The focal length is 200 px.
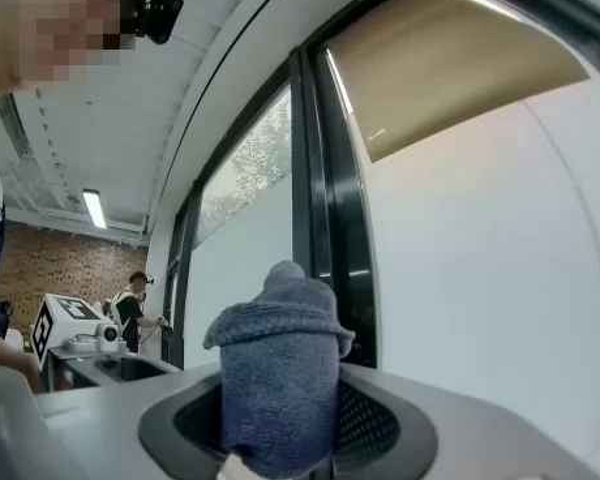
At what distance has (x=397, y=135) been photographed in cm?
41.3

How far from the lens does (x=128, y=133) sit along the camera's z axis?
1.45 meters

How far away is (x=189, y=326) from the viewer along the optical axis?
52.36 inches

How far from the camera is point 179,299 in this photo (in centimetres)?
154.5

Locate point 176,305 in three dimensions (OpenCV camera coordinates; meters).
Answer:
(-1.115, 0.573, 1.520)

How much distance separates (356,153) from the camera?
49.7 centimetres

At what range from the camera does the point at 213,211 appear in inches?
56.44

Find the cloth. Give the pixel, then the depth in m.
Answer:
[277,375], 0.066 m

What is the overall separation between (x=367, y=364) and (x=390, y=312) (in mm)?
114

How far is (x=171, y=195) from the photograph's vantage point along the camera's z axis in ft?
7.19

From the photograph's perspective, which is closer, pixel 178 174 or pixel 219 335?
pixel 219 335

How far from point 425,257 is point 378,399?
0.34m

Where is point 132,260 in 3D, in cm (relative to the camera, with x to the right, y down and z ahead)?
(-302.6, 28.1, 287.1)

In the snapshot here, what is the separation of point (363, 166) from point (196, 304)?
139.5cm

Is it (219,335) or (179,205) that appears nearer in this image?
(219,335)

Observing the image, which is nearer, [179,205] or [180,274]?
[180,274]

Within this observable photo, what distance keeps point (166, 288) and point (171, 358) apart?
1.06 meters

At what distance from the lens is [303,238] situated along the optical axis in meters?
0.49
